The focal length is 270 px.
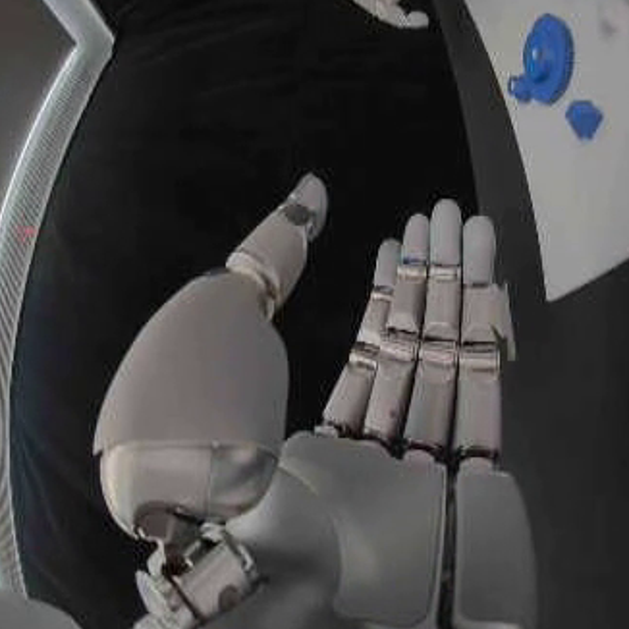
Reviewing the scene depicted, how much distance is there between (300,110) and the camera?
76.9cm

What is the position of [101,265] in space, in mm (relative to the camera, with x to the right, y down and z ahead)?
(-737, -120, 720)

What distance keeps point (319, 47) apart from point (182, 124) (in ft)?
1.932

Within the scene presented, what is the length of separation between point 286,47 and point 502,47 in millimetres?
941

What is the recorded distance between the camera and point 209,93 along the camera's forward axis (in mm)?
831

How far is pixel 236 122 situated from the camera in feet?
2.588

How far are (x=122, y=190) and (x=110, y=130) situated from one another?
0.368m

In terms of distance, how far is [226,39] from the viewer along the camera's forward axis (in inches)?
34.63

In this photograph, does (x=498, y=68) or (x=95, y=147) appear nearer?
(x=498, y=68)

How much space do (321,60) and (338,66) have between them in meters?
0.074

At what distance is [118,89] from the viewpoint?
91.0 cm

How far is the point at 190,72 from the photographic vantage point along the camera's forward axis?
869 mm

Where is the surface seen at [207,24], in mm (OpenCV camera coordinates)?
(-543, -1160, 921)

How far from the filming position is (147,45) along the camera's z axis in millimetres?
954

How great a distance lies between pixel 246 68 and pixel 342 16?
1.542ft

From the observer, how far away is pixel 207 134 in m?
0.792

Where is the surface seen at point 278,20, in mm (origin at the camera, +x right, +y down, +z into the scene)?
(-157, -1044, 864)

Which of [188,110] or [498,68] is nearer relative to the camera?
[498,68]

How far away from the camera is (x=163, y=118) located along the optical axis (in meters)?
0.835

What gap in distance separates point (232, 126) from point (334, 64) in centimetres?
42.1
